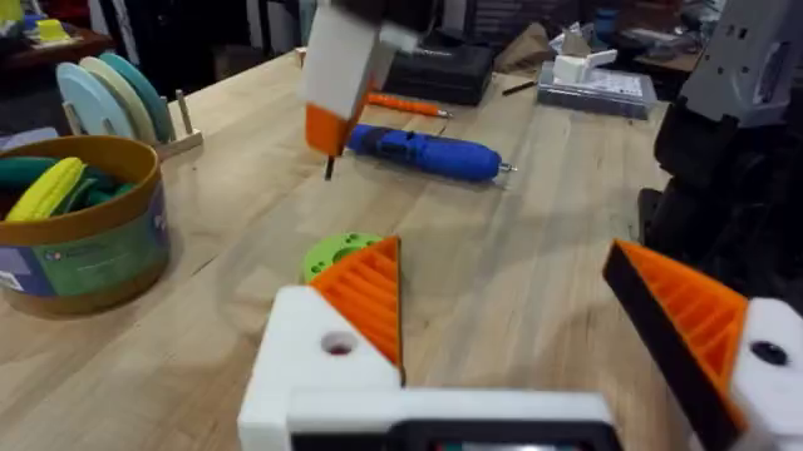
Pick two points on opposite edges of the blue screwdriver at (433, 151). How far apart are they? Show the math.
Real size ≈ 4.3 cm
Edge pixels: (429, 172), (436, 137)
Size in the image = √((436 − 429)² + (172 − 137)²) = 36 px
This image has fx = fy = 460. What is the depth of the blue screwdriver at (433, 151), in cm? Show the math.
Depth = focal length × real size ÷ size in the image = 460 × 4.3 ÷ 36 = 54.9 cm
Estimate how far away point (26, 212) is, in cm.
33.5
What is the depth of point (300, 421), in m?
0.103
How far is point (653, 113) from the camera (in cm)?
80.9
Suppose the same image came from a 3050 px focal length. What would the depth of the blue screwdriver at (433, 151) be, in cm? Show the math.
Depth = focal length × real size ÷ size in the image = 3050 × 4.3 ÷ 36 = 364.3 cm
